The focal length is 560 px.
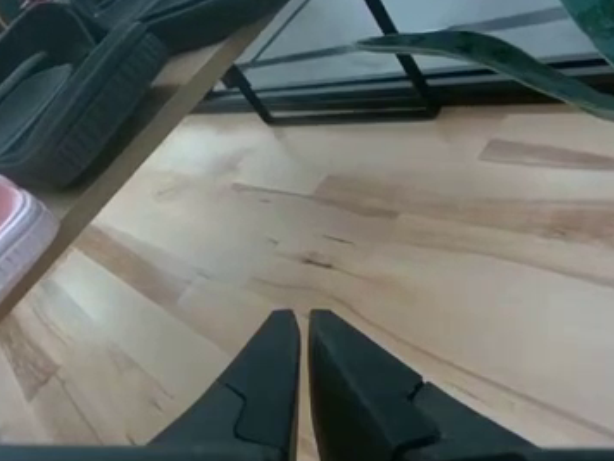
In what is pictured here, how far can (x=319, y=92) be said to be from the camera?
50.9 cm

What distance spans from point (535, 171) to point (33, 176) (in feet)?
0.889

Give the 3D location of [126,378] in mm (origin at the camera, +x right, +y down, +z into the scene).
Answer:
(-135, 111, 402)

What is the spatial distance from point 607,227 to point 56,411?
399 millimetres

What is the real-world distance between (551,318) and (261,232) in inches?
9.20

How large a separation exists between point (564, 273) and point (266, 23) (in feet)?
0.623

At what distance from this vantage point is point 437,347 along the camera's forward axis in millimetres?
281

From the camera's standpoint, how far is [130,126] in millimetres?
280

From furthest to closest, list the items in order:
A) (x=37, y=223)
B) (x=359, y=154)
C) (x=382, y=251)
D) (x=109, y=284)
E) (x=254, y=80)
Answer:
(x=254, y=80) > (x=109, y=284) > (x=359, y=154) > (x=382, y=251) > (x=37, y=223)

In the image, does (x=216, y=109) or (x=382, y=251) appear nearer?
(x=382, y=251)

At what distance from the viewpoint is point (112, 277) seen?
532mm

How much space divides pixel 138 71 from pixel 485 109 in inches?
9.41

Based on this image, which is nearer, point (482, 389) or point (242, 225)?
point (482, 389)

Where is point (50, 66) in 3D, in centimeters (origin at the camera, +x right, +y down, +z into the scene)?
(-16.4, -10.5, 34.1)

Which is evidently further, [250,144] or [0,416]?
[250,144]

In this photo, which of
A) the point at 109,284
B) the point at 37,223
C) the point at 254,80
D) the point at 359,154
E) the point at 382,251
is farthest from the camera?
the point at 254,80

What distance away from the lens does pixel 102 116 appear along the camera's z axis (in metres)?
0.251

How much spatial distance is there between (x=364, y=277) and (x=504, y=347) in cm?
10.0

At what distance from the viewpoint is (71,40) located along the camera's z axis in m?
0.334

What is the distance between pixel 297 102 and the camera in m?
0.536

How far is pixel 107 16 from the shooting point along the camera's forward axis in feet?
1.166

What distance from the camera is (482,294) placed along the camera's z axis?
289mm

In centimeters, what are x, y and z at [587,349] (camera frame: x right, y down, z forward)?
(11.4, 4.9, 24.2)
